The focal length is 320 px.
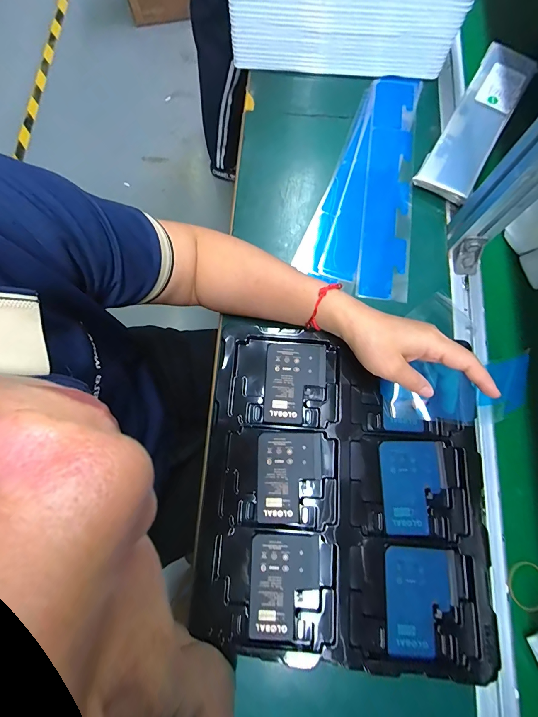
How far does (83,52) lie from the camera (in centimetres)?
144.1

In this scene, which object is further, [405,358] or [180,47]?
[180,47]

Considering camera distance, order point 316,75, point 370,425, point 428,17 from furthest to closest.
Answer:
point 316,75 → point 428,17 → point 370,425

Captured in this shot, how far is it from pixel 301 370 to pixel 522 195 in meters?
0.30

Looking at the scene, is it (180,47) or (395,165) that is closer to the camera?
(395,165)

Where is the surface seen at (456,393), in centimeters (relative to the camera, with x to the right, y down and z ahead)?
(18.9, 3.5, 32.3)

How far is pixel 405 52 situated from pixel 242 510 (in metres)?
0.67

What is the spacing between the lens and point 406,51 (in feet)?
1.56

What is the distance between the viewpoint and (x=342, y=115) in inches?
19.48

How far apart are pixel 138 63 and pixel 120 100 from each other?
206 millimetres

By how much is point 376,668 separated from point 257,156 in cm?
61.7

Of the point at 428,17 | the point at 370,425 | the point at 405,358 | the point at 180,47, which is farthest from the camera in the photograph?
the point at 180,47

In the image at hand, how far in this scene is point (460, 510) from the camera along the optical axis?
323 mm

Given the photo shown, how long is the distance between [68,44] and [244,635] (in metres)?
2.21

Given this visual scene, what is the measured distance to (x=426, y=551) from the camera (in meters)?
0.31

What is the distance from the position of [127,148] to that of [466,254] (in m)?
1.47

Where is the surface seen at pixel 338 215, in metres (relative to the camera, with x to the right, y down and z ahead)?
(0.098, -0.201, 0.451)

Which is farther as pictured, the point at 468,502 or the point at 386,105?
the point at 386,105

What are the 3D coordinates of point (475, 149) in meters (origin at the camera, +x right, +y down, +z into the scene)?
(0.288, -0.292, 0.448)

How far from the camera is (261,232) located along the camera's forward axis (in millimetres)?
443

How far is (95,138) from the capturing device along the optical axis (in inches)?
53.65

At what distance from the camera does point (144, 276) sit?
1.002 feet

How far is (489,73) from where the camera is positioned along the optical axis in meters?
0.47
